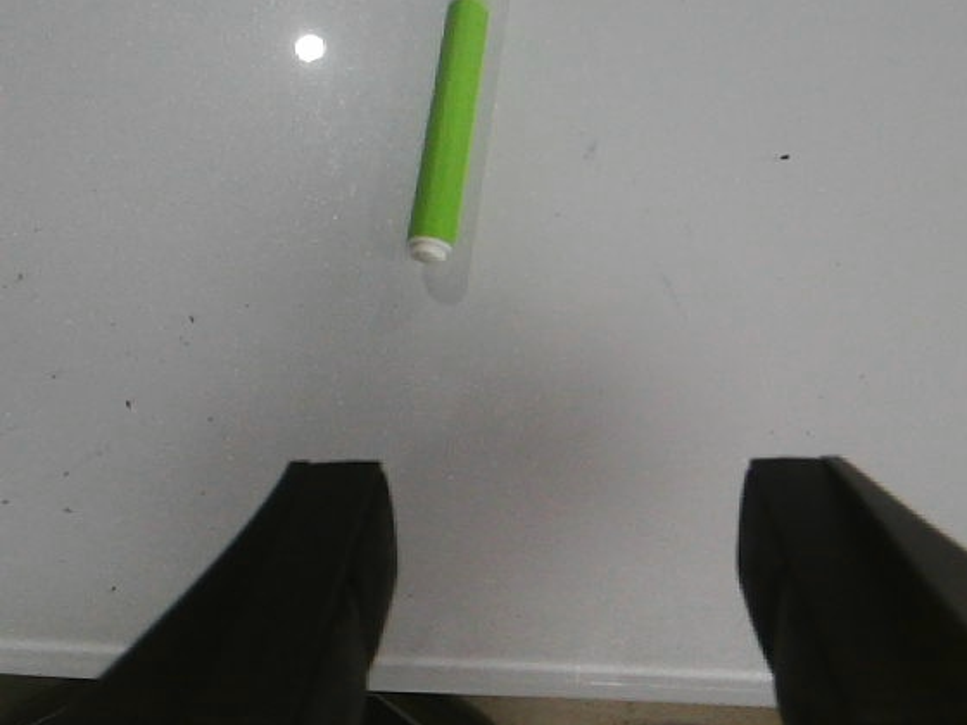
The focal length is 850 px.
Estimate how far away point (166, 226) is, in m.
0.29
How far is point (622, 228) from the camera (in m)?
0.30
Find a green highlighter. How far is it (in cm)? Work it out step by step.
Location: (439, 195)
Endpoints: (433, 99), (476, 106)
Size in pixels = sqrt((476 - 433)^2 + (106 - 99)^2) = 44 px
Physical size ≈ 1.5 cm
Distance from the camera = focal length * physical size / size in pixels = 850 * 1.5 / 44 = 29.0 cm
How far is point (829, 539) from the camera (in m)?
0.10
